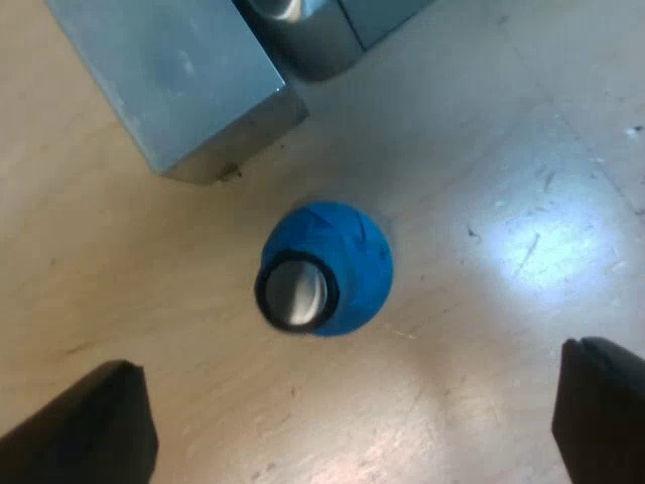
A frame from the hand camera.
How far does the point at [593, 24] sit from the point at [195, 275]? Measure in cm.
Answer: ~17.7 cm
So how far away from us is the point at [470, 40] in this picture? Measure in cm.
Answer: ~22.8 cm
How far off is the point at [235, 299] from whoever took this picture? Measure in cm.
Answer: ~24.3 cm
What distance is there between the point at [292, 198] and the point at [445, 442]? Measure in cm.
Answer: ~11.1 cm
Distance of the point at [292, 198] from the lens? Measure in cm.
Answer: ~23.8 cm
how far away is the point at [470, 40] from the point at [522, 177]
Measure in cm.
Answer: ~5.5 cm
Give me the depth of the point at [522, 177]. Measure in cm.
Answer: ~22.8 cm
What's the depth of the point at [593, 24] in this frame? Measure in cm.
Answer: ~22.3 cm
